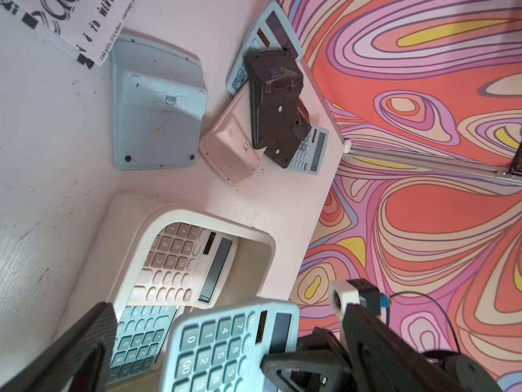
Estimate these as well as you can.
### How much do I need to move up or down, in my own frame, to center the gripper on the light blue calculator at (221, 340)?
Down 0.127 meters

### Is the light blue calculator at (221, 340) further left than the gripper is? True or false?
True

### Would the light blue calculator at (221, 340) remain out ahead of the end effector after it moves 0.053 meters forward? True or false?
True

